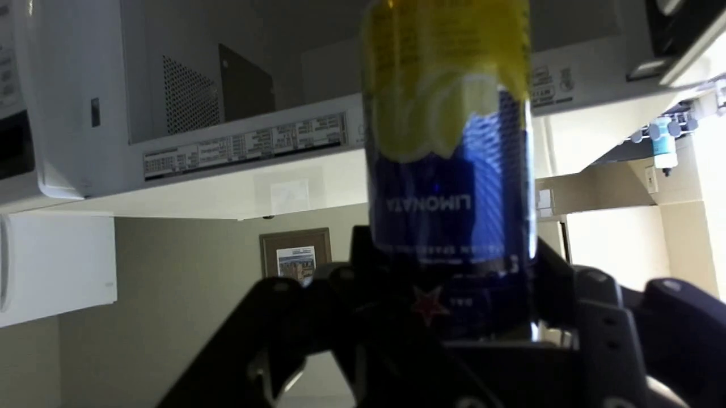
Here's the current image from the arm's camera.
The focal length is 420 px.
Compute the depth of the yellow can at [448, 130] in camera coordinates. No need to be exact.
Approx. 123 millimetres.
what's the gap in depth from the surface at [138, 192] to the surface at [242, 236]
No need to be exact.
Approx. 2199 millimetres.
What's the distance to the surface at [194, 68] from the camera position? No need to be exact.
Approx. 415 millimetres.
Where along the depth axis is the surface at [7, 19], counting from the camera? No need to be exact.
Approx. 331 millimetres.
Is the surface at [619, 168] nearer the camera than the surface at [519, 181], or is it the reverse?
The surface at [519, 181].
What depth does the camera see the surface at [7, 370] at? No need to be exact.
Approx. 2296 millimetres.
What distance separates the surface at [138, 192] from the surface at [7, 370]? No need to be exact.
Approx. 2813 millimetres.
